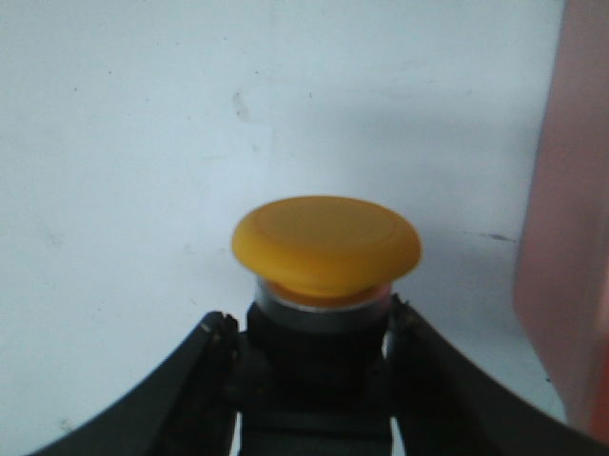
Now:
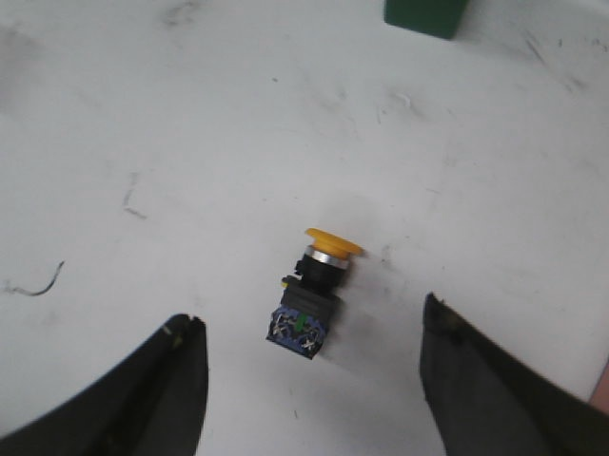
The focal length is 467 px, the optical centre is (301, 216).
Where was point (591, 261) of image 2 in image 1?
[496, 17]
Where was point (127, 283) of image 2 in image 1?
out of view
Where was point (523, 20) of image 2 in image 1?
out of view
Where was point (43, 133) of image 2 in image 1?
out of view
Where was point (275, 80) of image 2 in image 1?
out of view
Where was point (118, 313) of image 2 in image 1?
out of view
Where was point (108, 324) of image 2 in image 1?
out of view
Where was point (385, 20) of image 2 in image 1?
out of view
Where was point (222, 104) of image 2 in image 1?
out of view
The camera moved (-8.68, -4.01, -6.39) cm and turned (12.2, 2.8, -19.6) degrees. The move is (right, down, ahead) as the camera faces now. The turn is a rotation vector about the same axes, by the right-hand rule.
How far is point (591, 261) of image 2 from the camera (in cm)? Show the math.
Match in image 1: (496, 17)
Lens distortion: small
With the camera's turn undone = (496, 17) rotated by (-12.2, -2.8, 19.6) degrees = (496, 193)
Parallax in x = 496 − 591 = -95 px
Pixels from centre = 496 − 301 = 195 px
Depth = (focal length × move right − pixels from centre × move ahead) / parallax = (467 × (-8.68) − 195 × (-6.39)) / (-95) = (-4053.56 − (-1246.05)) / (-95) = -2807.51 / (-95) = 29.6 cm
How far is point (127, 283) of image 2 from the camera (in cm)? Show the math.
Match in image 1: out of view, so can't triangulate
Depth by eye ≈ 33.3 cm
